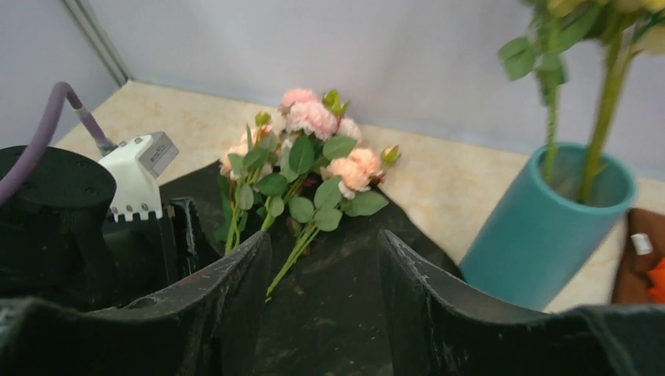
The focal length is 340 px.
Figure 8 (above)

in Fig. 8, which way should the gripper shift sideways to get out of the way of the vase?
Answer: left
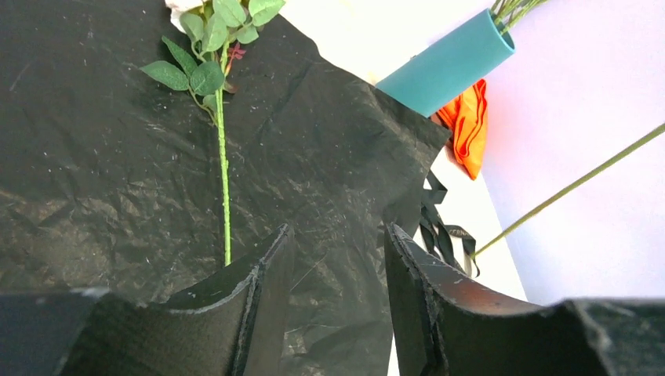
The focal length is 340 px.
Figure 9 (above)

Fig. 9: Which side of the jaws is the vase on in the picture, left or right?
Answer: right
